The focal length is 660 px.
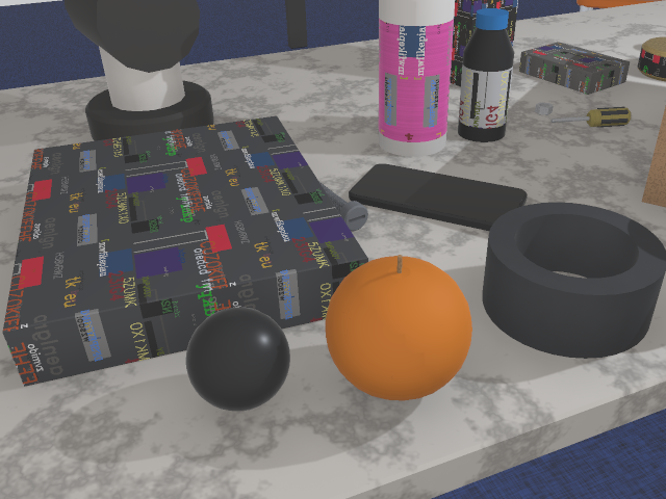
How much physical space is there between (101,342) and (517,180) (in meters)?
0.383

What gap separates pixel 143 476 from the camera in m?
0.338

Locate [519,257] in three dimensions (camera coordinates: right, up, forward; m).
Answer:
(0.116, -0.005, 0.406)

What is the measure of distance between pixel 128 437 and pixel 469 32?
1.965ft

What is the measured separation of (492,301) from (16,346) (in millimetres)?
286

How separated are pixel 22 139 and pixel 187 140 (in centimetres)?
23.6

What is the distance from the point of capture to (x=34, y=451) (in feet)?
1.164

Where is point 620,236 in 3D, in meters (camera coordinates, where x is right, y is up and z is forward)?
(0.190, 0.009, 0.431)

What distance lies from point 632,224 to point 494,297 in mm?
108

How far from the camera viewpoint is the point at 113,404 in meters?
0.381

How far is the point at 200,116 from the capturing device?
0.684 m

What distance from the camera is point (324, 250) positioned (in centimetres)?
43.0

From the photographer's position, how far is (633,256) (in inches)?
16.49

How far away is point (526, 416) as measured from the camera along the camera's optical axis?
0.361 meters

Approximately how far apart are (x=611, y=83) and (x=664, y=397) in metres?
0.508

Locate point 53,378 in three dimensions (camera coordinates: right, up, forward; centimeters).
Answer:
(-16.6, -7.7, 39.9)

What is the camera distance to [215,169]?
0.535 metres

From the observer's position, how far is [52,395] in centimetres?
38.9
